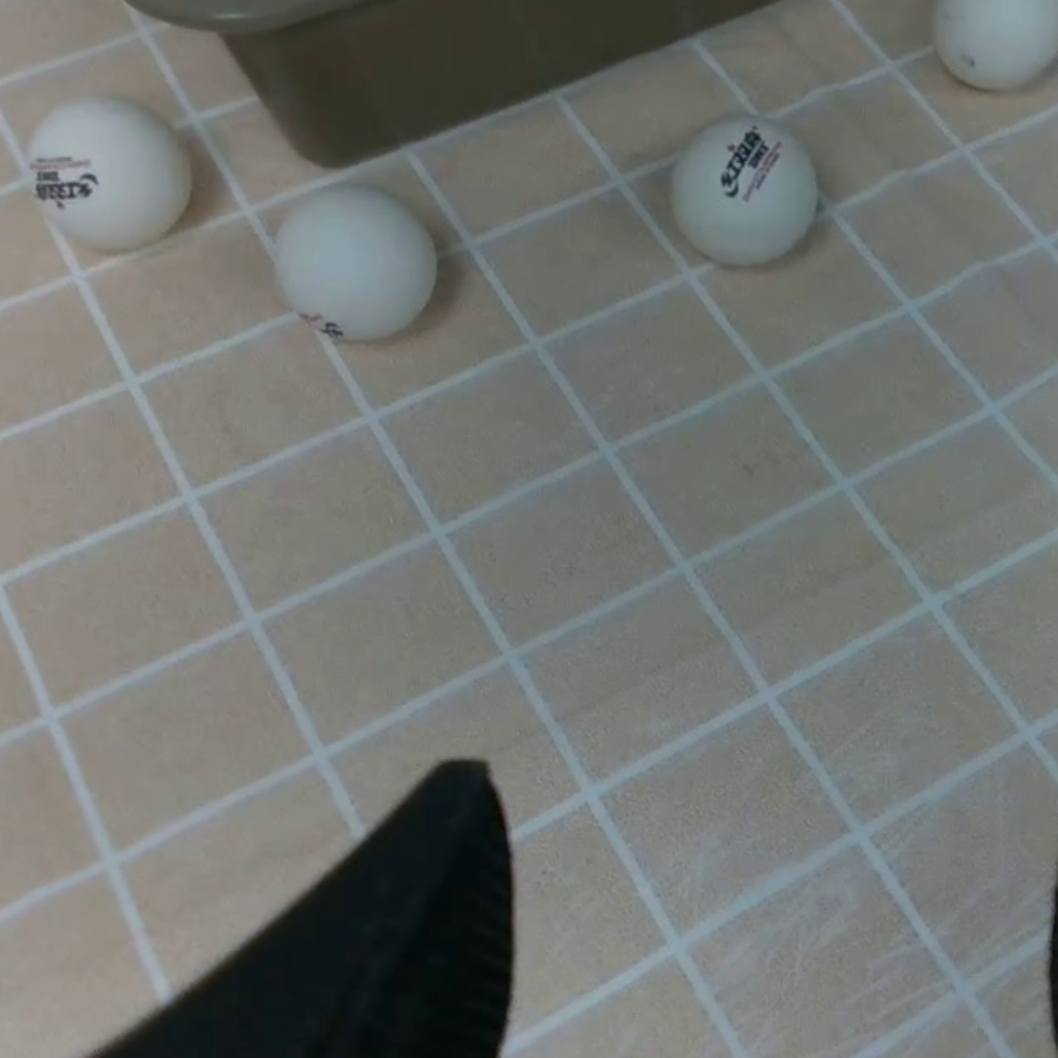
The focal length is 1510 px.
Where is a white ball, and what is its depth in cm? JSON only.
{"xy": [111, 161], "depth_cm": 38.5}
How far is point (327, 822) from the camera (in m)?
0.337
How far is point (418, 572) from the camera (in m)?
0.370
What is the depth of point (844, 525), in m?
0.385
